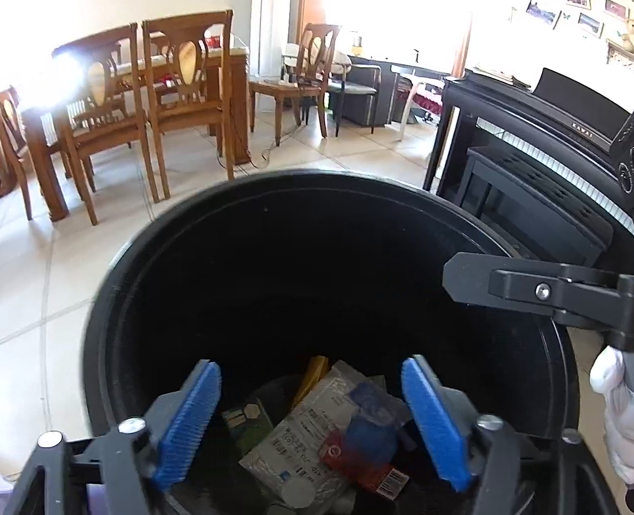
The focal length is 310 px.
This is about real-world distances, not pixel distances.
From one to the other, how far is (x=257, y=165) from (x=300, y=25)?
2184 mm

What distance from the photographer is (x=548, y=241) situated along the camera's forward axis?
1.080 meters

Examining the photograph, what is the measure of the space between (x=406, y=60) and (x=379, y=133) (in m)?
1.283

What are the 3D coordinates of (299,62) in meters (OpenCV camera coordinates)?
(-0.148, -1.772, 2.409)

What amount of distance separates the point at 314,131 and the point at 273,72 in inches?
42.03

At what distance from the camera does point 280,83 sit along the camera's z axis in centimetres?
215.4

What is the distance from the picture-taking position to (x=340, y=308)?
0.266 metres

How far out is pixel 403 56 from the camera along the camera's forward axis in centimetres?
324.4

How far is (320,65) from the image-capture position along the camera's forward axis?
231.9 cm

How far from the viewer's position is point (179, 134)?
244.3 cm

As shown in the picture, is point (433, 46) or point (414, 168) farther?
point (433, 46)

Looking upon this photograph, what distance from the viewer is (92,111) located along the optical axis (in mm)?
1149

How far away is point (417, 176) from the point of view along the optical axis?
2.126m

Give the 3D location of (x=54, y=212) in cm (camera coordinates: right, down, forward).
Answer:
(-161.5, -32.8, 139.1)

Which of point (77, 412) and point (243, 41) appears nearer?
point (77, 412)

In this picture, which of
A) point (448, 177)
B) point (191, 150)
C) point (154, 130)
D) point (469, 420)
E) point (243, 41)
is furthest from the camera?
point (243, 41)

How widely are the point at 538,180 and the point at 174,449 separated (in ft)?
4.822

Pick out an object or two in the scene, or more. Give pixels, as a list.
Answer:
- round black trash bin (116, 330)
